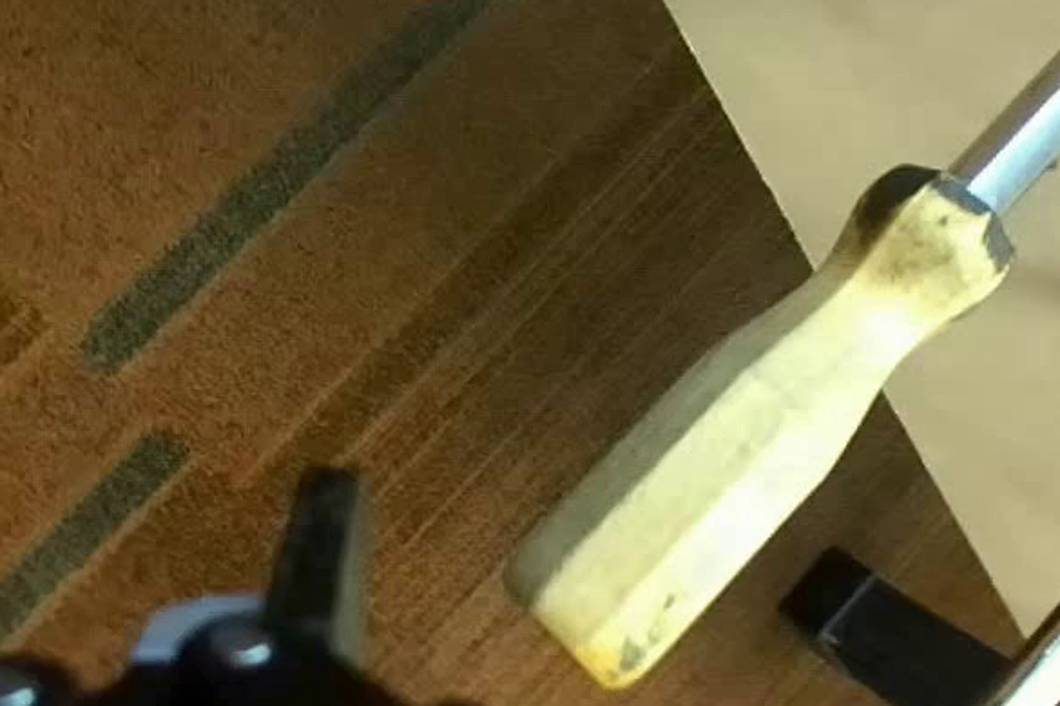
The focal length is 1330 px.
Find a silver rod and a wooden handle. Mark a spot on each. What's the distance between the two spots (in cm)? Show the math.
Silver rod: pixel (1019, 145), depth ≈ 28.8 cm
Wooden handle: pixel (722, 458), depth ≈ 26.2 cm
Offset in the image plane ≈ 9.6 cm
Depth offset = 28.8 - 26.2 = 2.6 cm
Total distance = √(offset in the image plane² + depth offset²) = √(9.6² + 2.6²) = 9.9 cm
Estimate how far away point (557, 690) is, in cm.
150.5
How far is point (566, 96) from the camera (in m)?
1.234
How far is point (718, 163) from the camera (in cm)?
134.7
